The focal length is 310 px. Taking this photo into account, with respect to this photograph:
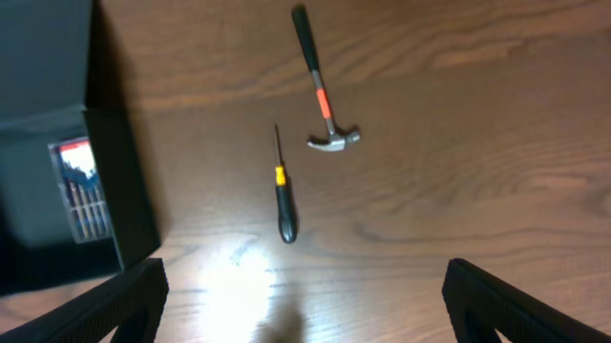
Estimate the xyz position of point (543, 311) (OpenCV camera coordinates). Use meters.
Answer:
(0.049, 0.028, 0.062)

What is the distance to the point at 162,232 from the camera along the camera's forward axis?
41.2 cm

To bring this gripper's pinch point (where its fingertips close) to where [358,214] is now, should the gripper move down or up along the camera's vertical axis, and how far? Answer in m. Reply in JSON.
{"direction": "down", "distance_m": 0.024}

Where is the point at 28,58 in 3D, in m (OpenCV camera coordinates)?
(-0.314, -0.128, 0.351)

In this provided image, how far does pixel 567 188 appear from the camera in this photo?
404mm

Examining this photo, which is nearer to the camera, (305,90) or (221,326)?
(305,90)

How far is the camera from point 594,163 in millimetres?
401

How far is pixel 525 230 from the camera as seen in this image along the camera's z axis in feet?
1.343

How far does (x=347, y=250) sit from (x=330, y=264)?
0.096 ft

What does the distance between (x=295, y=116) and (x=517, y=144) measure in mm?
291

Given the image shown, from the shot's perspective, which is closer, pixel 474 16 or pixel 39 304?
pixel 474 16

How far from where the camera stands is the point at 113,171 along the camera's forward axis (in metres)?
0.351

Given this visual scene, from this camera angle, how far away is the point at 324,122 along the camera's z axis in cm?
39.8

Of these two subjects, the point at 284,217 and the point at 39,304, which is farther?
the point at 39,304

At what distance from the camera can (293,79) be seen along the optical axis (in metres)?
0.394

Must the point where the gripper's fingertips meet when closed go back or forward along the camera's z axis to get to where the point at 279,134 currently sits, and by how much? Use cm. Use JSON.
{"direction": "forward", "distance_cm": 30.5}

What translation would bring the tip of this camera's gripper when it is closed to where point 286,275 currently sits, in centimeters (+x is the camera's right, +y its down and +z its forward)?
(-2.1, 10.8, 32.1)

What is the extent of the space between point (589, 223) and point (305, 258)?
1.247 feet

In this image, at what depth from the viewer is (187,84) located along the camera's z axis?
1.295 feet

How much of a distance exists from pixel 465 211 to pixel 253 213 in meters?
0.280

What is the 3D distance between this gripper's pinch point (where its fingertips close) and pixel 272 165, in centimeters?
31.4

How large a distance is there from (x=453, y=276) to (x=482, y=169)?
0.368 meters

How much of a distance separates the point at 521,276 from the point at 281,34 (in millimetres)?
453

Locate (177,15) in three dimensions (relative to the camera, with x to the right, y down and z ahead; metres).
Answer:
(-0.158, -0.195, 0.387)

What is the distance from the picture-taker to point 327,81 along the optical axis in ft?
1.292
